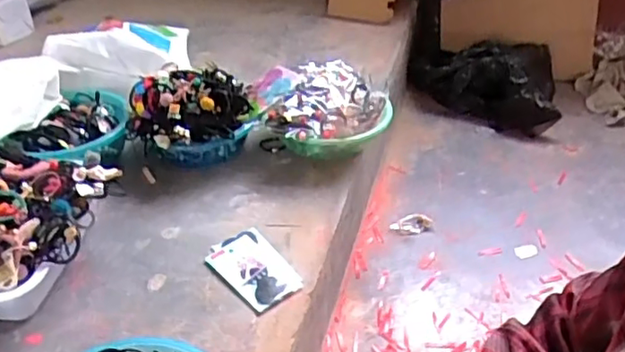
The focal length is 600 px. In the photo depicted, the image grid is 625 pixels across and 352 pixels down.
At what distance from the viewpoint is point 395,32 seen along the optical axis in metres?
1.583

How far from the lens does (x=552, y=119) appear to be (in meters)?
1.483

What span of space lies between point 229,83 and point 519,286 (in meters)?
0.650

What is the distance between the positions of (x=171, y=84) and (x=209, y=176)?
0.167 m

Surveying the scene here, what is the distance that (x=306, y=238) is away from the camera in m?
0.932

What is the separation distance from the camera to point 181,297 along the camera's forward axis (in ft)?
2.697

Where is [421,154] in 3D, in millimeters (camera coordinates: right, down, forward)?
(265, -52, 1454)

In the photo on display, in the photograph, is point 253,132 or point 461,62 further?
point 461,62

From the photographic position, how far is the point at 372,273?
1130mm

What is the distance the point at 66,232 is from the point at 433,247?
0.697m

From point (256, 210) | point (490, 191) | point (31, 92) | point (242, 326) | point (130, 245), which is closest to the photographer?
point (242, 326)

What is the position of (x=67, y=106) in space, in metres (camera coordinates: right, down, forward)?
(-0.435, -0.124, 1.083)

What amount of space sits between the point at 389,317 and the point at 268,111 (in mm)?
417

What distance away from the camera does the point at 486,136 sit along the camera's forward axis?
4.928 feet

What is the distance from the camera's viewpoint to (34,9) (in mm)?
1622

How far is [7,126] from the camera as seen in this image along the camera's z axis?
1.048 m

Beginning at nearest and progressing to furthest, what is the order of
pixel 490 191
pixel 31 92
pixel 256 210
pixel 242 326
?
pixel 242 326, pixel 256 210, pixel 31 92, pixel 490 191

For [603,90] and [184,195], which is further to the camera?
[603,90]

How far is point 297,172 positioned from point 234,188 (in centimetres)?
11.7

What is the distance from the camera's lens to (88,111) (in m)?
1.089

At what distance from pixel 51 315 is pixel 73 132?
1.173 ft

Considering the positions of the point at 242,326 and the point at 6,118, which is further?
the point at 6,118

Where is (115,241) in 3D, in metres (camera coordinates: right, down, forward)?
(-0.295, 0.099, 0.908)
